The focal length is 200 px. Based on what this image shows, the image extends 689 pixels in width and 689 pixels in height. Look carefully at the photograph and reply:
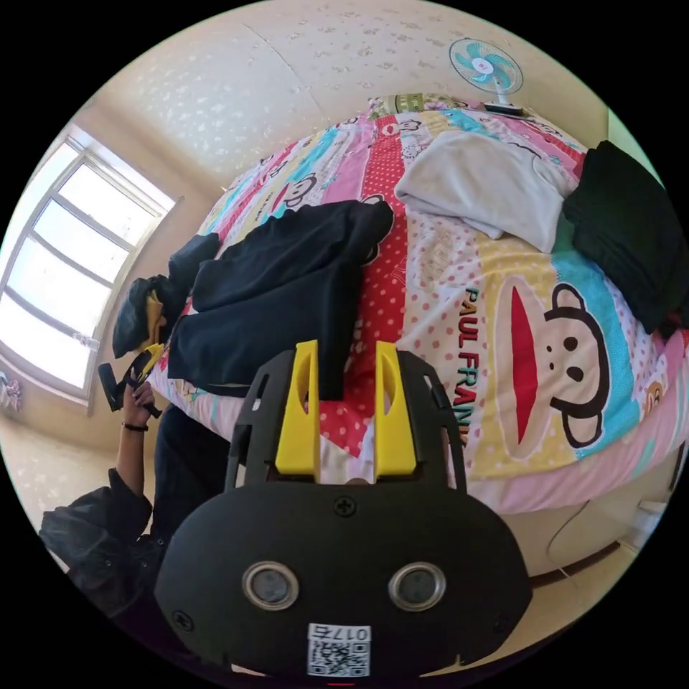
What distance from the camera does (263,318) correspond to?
31.4cm

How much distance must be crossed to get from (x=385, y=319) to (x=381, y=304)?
24 millimetres

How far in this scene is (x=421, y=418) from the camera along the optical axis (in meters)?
0.073

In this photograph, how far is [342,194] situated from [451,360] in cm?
46.7

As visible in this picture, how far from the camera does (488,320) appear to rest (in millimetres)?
194

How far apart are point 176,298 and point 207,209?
1.468 meters

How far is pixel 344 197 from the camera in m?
0.401

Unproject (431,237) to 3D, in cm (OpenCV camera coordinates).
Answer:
(12.6, -16.6, 25.2)

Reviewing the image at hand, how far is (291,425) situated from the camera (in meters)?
0.071

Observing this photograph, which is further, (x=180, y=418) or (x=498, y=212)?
(x=180, y=418)

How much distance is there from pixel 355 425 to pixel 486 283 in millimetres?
229

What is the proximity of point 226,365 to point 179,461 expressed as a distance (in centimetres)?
37.2

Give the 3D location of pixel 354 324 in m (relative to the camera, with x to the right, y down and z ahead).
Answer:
(0.013, -0.034, 0.261)

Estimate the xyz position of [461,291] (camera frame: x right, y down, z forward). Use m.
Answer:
(0.129, -0.066, 0.197)

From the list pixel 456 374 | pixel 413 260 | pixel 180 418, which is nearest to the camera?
pixel 456 374

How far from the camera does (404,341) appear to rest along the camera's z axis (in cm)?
20.3

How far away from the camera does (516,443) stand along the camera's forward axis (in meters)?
0.138

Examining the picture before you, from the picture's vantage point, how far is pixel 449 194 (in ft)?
0.749

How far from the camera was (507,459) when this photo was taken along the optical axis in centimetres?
13.7

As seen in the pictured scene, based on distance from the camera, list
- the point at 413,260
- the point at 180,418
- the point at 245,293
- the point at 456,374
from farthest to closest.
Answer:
the point at 180,418 > the point at 245,293 > the point at 413,260 > the point at 456,374

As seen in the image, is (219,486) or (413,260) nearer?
(413,260)

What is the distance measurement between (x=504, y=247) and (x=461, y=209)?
85 mm
